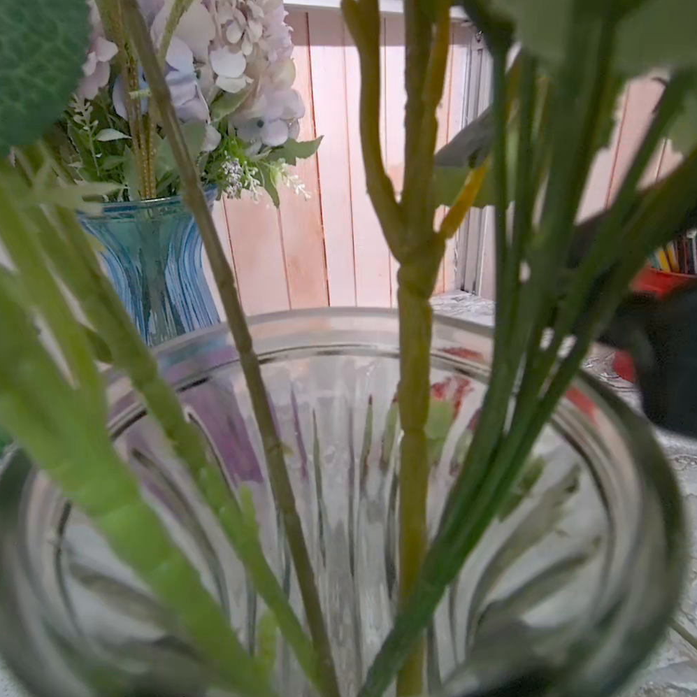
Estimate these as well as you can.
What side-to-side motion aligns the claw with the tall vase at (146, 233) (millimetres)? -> Left 117 millimetres.
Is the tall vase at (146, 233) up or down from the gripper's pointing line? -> Up.
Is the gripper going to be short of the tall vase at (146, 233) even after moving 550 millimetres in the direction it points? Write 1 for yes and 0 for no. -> 0
